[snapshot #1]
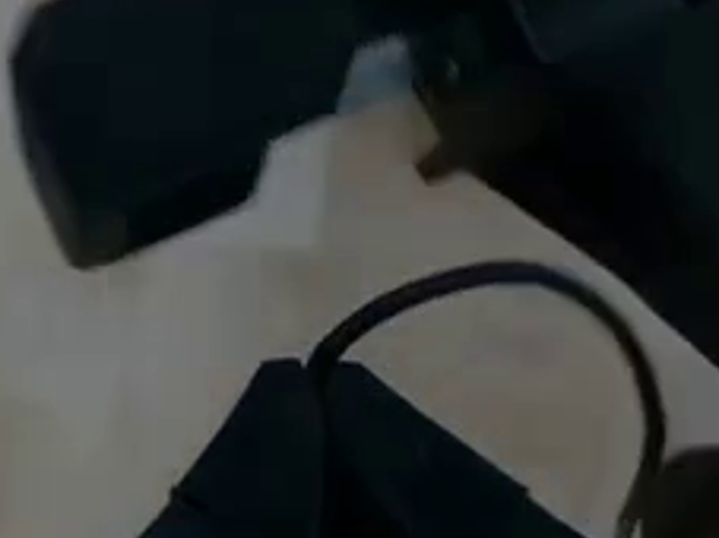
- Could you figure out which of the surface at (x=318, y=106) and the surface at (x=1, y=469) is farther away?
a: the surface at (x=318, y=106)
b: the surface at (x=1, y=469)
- b
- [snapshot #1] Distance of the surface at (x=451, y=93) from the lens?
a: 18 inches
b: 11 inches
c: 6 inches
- c
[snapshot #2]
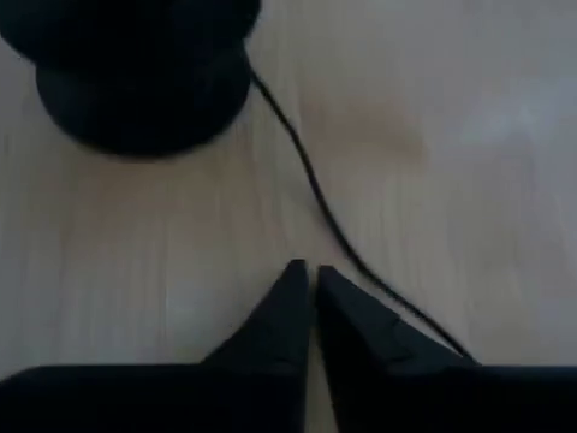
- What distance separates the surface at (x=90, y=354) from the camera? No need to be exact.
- 4 inches
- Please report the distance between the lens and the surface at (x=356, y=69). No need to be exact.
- 6 inches
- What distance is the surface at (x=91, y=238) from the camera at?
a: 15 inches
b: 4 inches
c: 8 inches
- b
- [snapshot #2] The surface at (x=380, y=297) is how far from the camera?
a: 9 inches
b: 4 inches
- b
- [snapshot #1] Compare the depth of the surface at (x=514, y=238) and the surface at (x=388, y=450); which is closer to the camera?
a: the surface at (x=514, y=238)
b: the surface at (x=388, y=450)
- b
